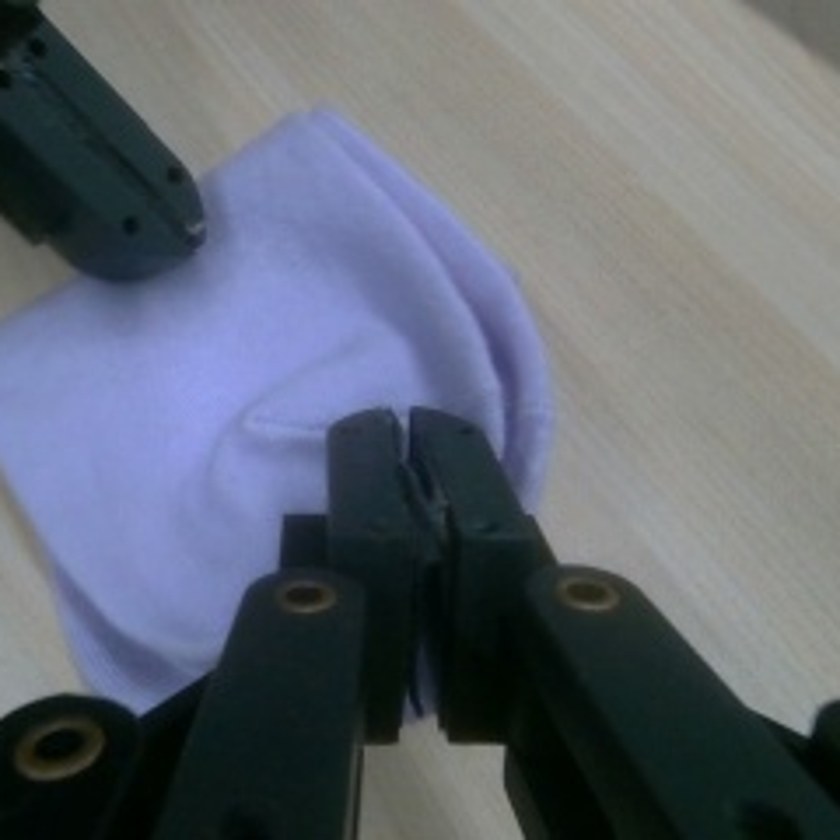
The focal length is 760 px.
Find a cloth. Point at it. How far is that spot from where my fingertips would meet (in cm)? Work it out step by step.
Where the fingertips would meet: at (388, 464), depth ≈ 11.2 cm
Cloth: at (155, 393), depth ≈ 11.6 cm
Ahead = object depth − fingertip depth = 11.6 − 11.2 = 0.4 cm
Right of the fingertips ≈ -3.5 cm
Down from the fingertips ≈ -1.0 cm
Straight-line distance = √(ahead² + right² + down²) = √(0.4² + (-3.5)² + (-1.0)²) = 3.7 cm
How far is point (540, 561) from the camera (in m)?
0.071
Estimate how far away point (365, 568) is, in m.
0.072
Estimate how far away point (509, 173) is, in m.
0.157
